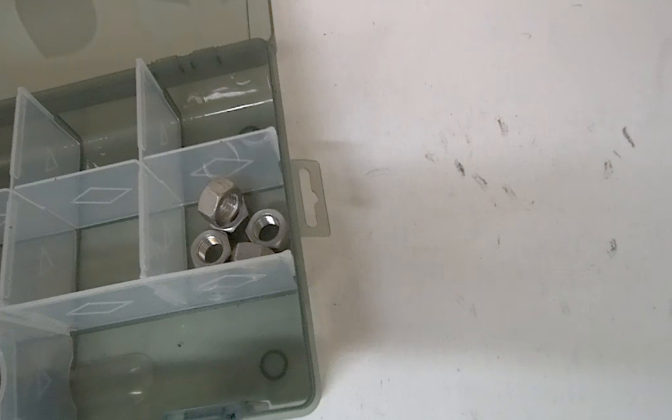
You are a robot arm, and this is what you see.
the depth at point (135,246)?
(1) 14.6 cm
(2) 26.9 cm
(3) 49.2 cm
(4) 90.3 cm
2
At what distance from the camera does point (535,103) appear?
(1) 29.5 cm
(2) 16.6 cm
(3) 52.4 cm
1
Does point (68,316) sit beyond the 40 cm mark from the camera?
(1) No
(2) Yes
1
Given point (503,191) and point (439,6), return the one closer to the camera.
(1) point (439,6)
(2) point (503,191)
2
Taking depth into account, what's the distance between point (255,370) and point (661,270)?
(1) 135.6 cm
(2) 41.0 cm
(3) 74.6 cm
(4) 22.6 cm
4
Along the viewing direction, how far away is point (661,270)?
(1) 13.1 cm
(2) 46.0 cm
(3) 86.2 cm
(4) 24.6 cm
4
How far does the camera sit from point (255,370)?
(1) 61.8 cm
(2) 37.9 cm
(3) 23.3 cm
3
